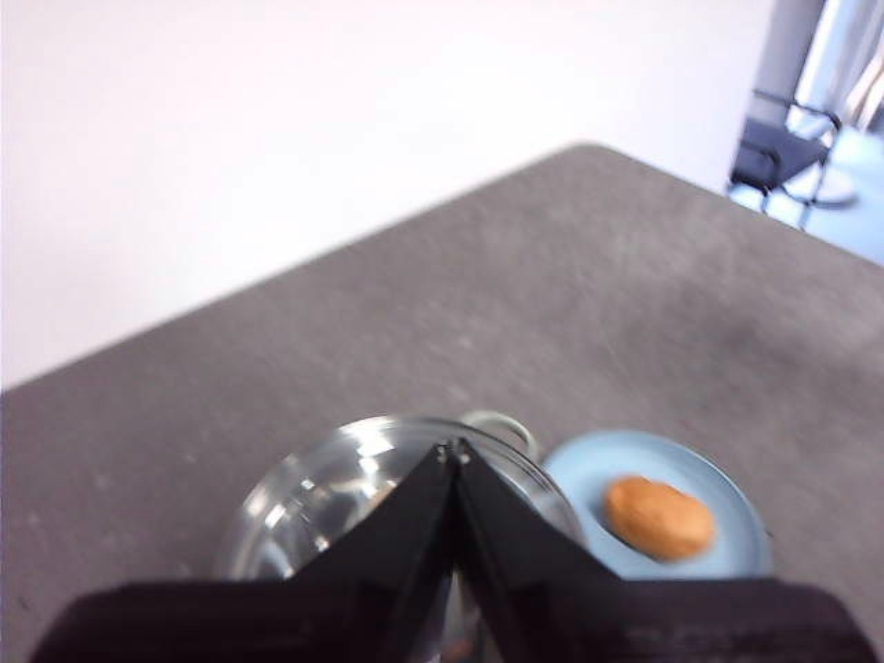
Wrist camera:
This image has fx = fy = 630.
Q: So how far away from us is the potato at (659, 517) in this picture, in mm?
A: around 528 millimeters
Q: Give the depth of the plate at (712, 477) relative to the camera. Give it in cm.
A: around 60.3 centimeters
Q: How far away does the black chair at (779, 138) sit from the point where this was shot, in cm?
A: around 201.5 centimeters
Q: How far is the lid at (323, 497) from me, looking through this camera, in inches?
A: around 18.9 inches
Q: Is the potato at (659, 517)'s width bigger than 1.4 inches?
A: yes
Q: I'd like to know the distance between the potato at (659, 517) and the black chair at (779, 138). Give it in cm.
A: around 189.0 centimeters
